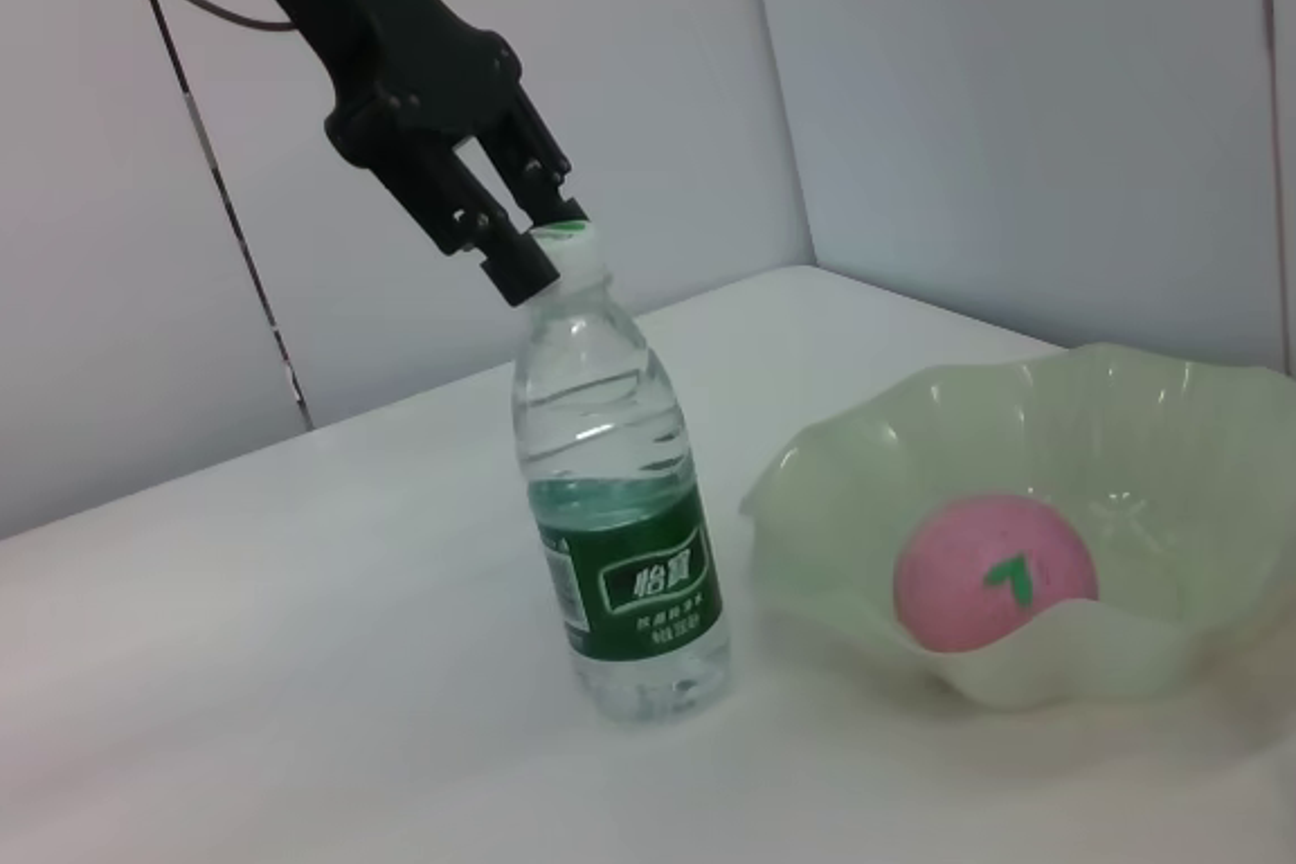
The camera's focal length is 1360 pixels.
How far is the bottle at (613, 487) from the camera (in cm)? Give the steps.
Real size ≈ 17.6 cm
Edge pixels: (548, 227), (671, 716)
Size in the image = √((671 - 548)² + (716 - 227)²) = 504 px
Distance = focal length × real size / size in the image = 1360 × 17.6 / 504 = 47.5 cm
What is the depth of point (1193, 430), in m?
0.537
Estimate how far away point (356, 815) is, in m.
0.485
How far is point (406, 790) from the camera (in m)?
0.492
